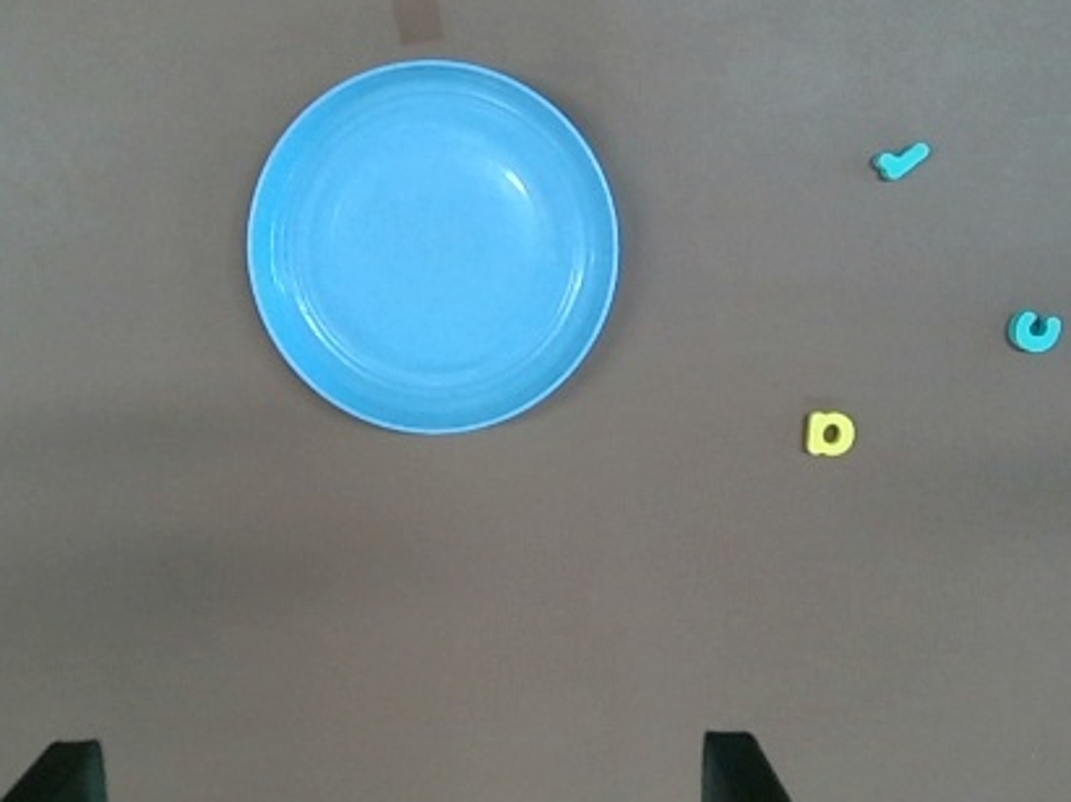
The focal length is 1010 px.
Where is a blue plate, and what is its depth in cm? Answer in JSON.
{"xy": [433, 217], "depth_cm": 55.2}
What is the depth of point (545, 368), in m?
0.555
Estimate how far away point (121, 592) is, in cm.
59.5
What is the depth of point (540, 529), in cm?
58.5
